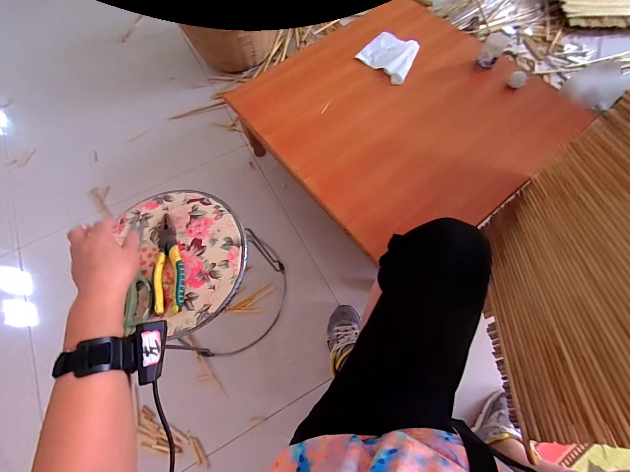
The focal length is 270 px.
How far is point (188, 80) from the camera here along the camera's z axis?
111.6 centimetres

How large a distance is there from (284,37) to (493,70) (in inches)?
32.13

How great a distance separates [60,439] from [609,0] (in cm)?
193.3

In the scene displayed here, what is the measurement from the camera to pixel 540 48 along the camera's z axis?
1.050 meters

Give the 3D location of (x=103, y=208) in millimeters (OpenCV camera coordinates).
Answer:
(-715, -92, 918)

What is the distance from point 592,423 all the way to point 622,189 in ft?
1.197

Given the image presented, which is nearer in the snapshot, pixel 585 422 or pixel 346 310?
pixel 585 422

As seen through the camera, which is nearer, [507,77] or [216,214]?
[216,214]

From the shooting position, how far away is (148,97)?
1.081m

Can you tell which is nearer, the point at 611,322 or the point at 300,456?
the point at 300,456

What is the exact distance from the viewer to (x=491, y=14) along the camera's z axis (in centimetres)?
112.8

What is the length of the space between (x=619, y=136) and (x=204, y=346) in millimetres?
1003

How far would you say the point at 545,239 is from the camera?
54.5cm

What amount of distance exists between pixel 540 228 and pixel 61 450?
2.625 feet

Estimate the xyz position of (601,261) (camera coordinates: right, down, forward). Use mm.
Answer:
(467, 41, 441)

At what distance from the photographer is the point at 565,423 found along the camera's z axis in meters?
0.401

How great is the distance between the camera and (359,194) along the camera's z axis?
615 millimetres

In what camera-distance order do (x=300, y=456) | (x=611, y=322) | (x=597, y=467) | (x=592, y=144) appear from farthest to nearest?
(x=597, y=467), (x=592, y=144), (x=611, y=322), (x=300, y=456)

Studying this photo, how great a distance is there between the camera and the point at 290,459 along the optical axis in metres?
0.353

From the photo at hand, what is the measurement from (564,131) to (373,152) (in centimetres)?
44.0

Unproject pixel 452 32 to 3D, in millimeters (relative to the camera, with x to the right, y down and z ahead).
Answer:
(405, -602, 801)

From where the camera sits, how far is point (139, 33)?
4.025 feet

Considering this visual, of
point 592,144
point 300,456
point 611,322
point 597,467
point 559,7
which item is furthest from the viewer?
point 559,7
